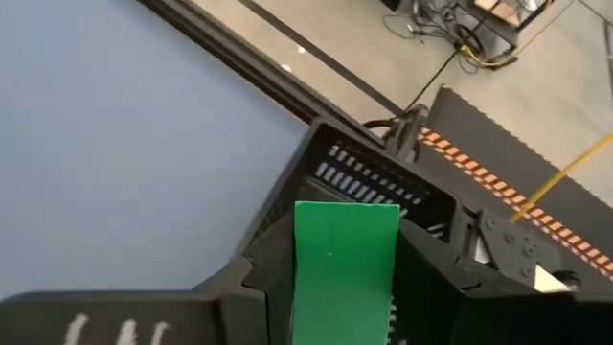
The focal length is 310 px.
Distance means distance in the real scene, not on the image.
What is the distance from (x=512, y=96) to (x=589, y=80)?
1287mm

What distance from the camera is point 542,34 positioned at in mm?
2833

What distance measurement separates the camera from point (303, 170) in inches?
8.44

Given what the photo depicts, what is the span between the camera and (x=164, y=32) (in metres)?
0.27

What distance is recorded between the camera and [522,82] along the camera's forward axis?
7.542ft

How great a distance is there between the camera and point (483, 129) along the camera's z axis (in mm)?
1837

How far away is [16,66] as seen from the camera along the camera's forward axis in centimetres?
21.5

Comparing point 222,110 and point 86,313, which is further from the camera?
point 222,110

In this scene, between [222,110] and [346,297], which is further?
[222,110]

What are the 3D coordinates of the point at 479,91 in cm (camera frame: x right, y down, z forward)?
(114.2, -54.7, 203.6)

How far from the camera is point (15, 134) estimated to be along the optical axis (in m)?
0.20

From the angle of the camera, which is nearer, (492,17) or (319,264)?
(319,264)

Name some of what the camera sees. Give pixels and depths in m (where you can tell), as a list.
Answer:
- flat green rectangular block (345, 261): 0.090 m
- black mesh plastic basket (378, 187)

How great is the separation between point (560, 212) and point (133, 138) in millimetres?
2225

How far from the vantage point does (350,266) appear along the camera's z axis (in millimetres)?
90

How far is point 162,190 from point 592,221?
2.44 metres

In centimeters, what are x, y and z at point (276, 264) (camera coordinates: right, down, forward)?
(-0.7, 2.0, 6.9)

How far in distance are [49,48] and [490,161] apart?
1944 millimetres
